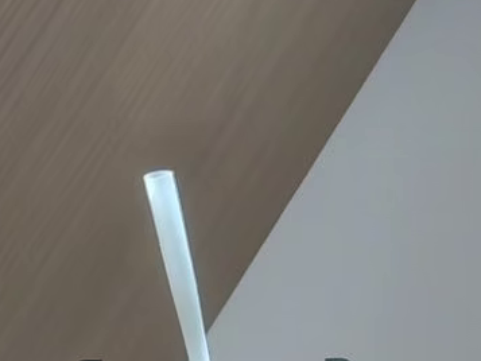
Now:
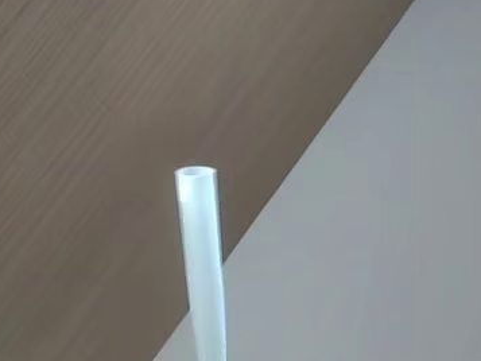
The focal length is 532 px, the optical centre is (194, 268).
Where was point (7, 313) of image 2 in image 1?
[45, 315]
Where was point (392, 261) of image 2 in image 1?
[421, 245]
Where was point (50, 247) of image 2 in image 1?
[79, 252]
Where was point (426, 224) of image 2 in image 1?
[453, 205]
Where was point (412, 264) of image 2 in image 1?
[442, 246]
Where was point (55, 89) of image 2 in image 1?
[68, 110]
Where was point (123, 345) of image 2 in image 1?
[160, 342]
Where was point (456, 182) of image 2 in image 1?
out of view
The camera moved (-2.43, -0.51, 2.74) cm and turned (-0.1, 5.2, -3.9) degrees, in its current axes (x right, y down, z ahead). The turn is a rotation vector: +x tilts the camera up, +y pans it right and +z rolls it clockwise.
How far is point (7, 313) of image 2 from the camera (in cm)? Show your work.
Same point in image 1: (45, 315)
Lens distortion: small
Without the rotation = (45, 315) rotated by (0.1, -5.2, 3.9) degrees = (-11, 303)
Disparity in x = -11 - 7 = -18 px
Pixels from centre = -11 - 194 = -205 px
Depth = (focal length × move right - pixels from centre × move ahead) / disparity = (532 × (-2.43) - (-205) × 2.74) / (-18) = (-1292.76 - (-561.7)) / (-18) = -731.06 / (-18) = 40.6 cm
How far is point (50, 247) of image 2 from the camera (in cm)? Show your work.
Same point in image 1: (79, 252)
Lens distortion: small
Without the rotation = (79, 252) rotated by (0.1, -5.2, 3.9) degrees = (29, 241)
Disparity in x = 29 - 50 = -21 px
Pixels from centre = 29 - 194 = -165 px
Depth = (focal length × move right - pixels from centre × move ahead) / disparity = (532 × (-2.43) - (-165) × 2.74) / (-21) = (-1292.76 - (-452.1)) / (-21) = -840.66 / (-21) = 40.0 cm
